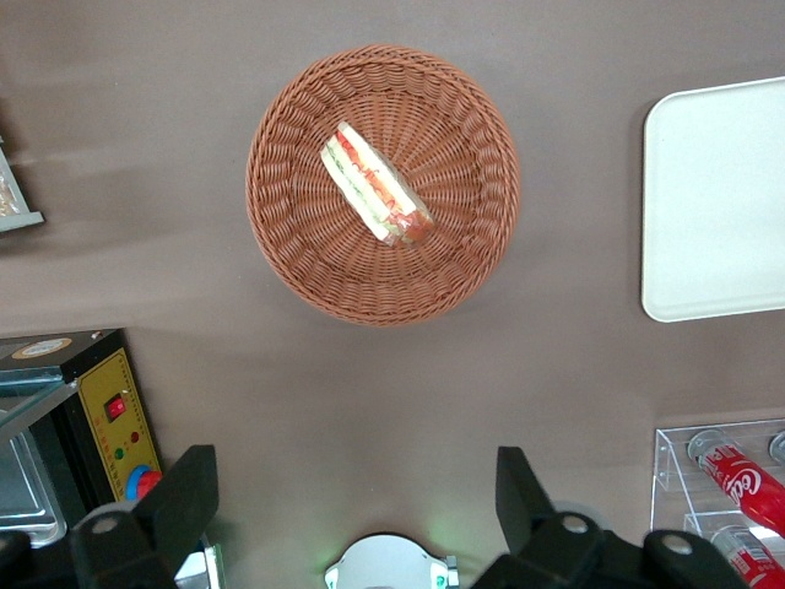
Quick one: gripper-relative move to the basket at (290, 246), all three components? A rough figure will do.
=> left: 108 millimeters, up: 50 millimeters and forward: 403 millimeters
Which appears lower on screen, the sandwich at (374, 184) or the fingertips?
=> the fingertips
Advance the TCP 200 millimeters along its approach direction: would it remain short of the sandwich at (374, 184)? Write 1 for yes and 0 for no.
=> 1
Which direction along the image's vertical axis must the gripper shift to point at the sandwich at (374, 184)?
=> up
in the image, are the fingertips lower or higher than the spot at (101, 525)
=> higher
